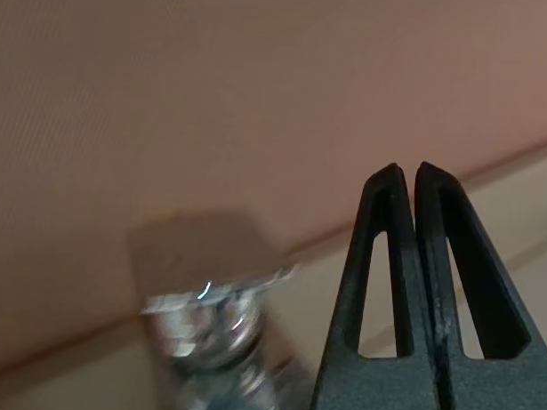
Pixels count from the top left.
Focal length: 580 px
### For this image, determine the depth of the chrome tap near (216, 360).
Around 202 mm.

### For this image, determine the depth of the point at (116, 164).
Around 231 mm.

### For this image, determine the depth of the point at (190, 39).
Around 223 mm.

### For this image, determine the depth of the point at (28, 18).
Around 195 mm.

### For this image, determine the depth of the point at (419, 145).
Around 312 mm.

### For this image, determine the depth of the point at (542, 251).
Around 402 mm.

